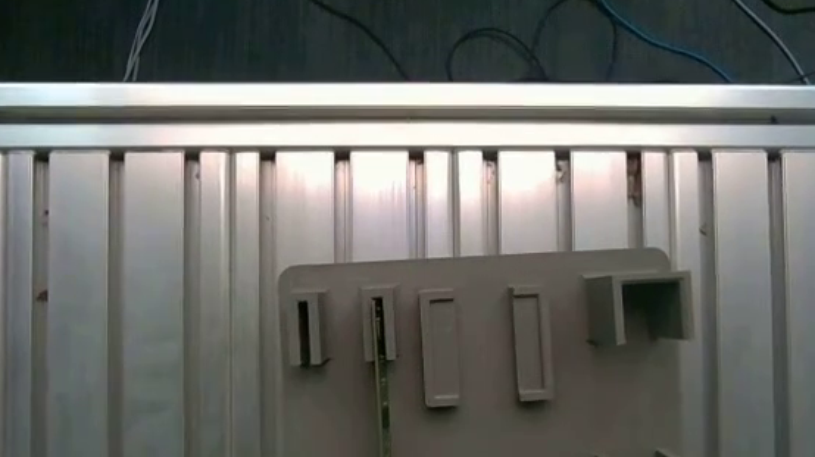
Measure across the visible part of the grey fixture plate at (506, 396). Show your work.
Actual size ≈ 20.7 cm
Edges: (286, 450), (680, 430)
Size in pixels = √((680 - 286)² + (450 - 430)²) = 395 px
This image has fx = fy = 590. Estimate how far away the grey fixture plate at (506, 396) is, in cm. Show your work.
Depth = focal length × actual size / size in pixels = 590 × 20.7 / 395 = 30.9 cm
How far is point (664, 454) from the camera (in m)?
0.297
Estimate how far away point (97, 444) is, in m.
0.301
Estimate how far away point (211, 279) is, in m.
0.309
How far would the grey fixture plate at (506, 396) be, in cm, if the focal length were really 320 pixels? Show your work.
Depth = focal length × actual size / size in pixels = 320 × 20.7 / 395 = 16.8 cm
